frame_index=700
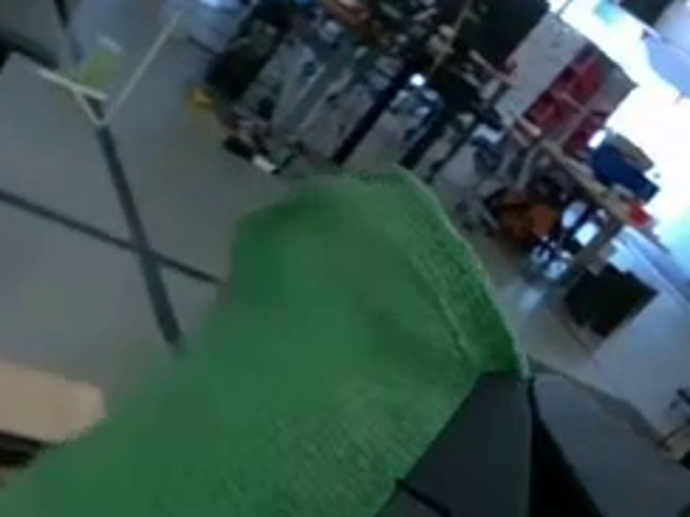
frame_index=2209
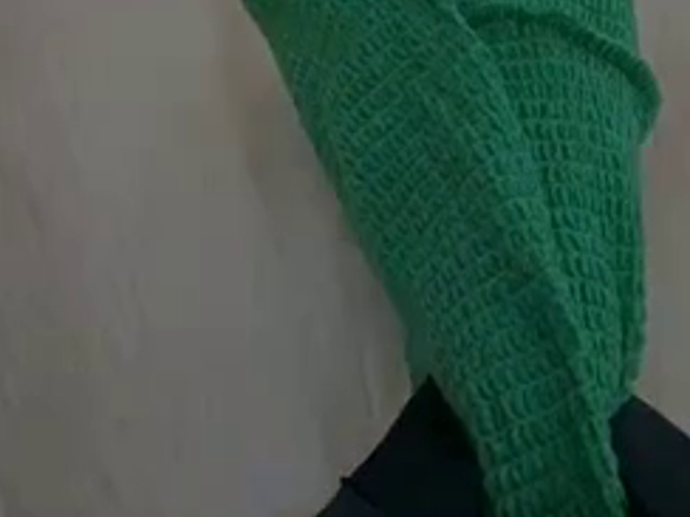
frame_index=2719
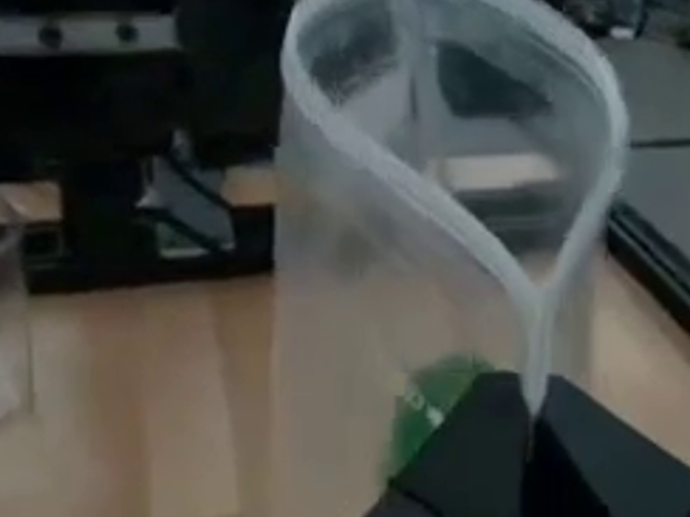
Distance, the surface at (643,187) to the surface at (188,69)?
~2.81 meters.
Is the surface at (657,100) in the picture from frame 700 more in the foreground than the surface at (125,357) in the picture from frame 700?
No.
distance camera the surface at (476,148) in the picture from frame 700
~5.02 meters.
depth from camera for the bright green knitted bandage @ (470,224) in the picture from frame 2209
~0.09 meters.
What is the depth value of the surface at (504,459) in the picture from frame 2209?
~0.08 meters.
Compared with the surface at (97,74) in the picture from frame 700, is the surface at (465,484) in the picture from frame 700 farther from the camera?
No.
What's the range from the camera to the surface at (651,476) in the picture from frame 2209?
~0.07 meters.
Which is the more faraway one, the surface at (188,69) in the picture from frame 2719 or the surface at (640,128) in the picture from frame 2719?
The surface at (640,128) in the picture from frame 2719.
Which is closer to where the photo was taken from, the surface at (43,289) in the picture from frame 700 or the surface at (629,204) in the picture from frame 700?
The surface at (43,289) in the picture from frame 700.
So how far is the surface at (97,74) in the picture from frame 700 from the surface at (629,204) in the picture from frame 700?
~2.75 meters.
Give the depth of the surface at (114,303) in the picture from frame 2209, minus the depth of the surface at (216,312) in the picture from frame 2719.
-0.46 meters.
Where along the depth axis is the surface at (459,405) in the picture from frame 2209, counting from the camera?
~0.09 meters.
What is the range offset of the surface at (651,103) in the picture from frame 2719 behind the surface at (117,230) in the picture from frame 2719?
~2.96 meters.
